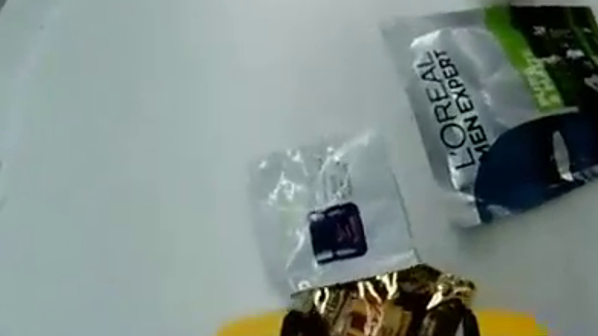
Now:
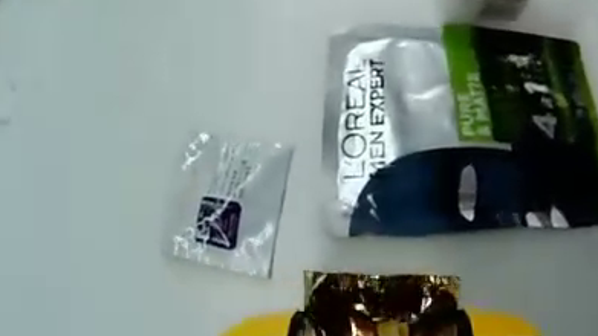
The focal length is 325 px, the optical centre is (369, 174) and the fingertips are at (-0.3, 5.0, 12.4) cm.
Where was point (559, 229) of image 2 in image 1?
out of view
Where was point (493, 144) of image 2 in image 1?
[565, 109]
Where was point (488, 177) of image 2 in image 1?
[571, 139]
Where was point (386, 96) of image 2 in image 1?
[464, 83]
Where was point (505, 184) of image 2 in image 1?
[584, 142]
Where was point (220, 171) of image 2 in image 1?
[316, 182]
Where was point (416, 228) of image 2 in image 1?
[534, 199]
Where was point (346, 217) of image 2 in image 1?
[472, 206]
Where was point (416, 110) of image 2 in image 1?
[495, 91]
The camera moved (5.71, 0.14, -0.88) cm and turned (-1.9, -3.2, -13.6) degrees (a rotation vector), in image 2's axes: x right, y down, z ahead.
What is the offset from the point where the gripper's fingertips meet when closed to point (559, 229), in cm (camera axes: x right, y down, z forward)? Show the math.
In image 1: out of view, so can't triangulate
Estimated depth ≈ 13.9 cm
Right of the camera ≈ 9.3 cm
Down from the camera ≈ 2.7 cm
From the fingertips = (right, down, depth) - fingertips = (9.3, 2.7, 13.9) - (-0.3, 5.0, 12.4) = (9.6, -2.3, 1.5) cm
Is that point where the fingertips would close? no
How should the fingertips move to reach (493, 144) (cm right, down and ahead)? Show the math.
In image 1: (565, 109)
Lens distortion: too large to triangulate
Estimated depth ≈ 14.8 cm
Right of the camera ≈ 6.0 cm
Down from the camera ≈ -1.5 cm
From the fingertips = (right, down, depth) - fingertips = (6.0, -1.5, 14.8) - (-0.3, 5.0, 12.4) = (6.3, -6.5, 2.4) cm
Is that point where the fingertips would close? no
